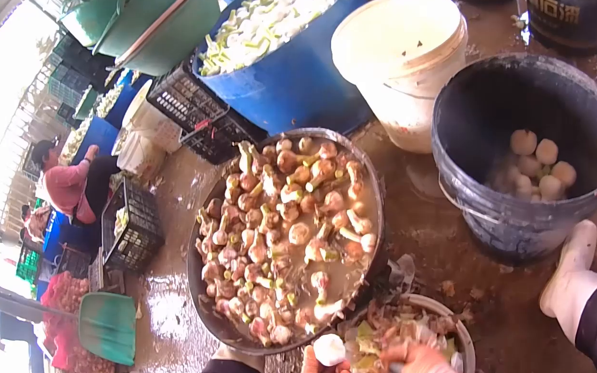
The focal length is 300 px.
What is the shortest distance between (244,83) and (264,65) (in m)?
0.08

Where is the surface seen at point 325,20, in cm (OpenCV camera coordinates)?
(5.0, -42.5, 67.7)

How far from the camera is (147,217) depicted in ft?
4.75

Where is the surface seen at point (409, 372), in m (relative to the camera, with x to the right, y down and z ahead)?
(0.147, 0.265, 0.341)

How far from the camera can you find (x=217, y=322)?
0.73 m

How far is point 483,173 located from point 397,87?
29.8 cm

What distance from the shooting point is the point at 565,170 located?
0.43 meters

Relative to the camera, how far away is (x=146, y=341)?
119.1 cm

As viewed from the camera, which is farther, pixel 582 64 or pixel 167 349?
pixel 167 349

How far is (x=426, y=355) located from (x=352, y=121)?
777mm

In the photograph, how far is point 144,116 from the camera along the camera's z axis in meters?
1.47

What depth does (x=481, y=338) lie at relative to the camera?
1.681 ft

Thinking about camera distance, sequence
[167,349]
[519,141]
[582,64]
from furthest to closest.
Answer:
[167,349], [582,64], [519,141]

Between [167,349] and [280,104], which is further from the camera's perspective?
[167,349]

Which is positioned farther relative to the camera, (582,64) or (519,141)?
(582,64)

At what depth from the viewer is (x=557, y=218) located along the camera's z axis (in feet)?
0.87

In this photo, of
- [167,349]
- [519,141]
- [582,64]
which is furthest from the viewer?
[167,349]

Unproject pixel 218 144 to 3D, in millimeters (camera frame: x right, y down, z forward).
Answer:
(-355, -186, 1279)

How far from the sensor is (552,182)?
1.387ft

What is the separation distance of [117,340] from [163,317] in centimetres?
49.9

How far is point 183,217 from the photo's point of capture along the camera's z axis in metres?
1.38

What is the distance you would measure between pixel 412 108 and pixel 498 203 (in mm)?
415

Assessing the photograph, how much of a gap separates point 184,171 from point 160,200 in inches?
9.18
